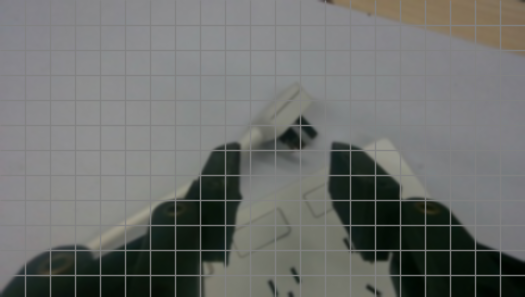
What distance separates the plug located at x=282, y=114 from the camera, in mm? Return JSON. {"estimate_mm": 154}
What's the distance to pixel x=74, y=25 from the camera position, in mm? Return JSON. {"estimate_mm": 224}
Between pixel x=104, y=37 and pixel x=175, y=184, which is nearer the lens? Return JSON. {"estimate": "pixel x=175, y=184"}
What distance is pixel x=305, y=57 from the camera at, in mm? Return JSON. {"estimate_mm": 208}
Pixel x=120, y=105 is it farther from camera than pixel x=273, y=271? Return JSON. {"estimate": true}
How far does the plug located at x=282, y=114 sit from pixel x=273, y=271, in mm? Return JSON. {"estimate_mm": 83}
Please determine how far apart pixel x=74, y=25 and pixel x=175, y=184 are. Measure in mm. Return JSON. {"estimate_mm": 169}
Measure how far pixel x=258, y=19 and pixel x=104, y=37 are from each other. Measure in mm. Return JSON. {"estimate_mm": 127}
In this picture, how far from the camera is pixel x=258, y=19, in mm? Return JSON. {"estimate_mm": 223}
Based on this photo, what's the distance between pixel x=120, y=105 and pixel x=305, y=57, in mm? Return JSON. {"estimate_mm": 142}
